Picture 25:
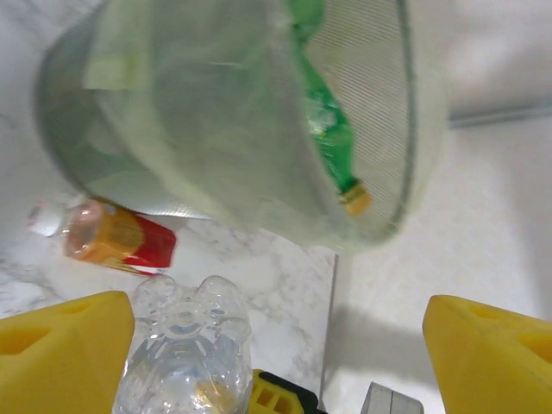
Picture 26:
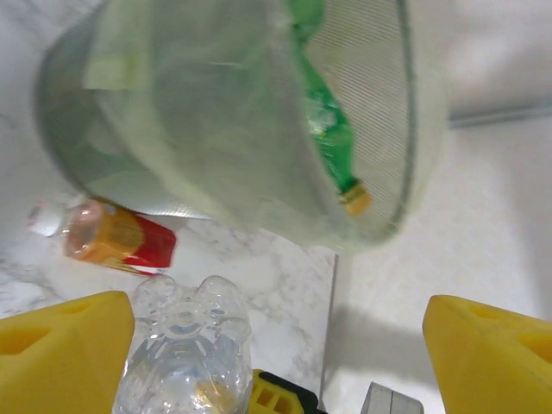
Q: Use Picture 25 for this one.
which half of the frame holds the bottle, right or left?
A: left
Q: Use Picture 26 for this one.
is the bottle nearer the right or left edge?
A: left
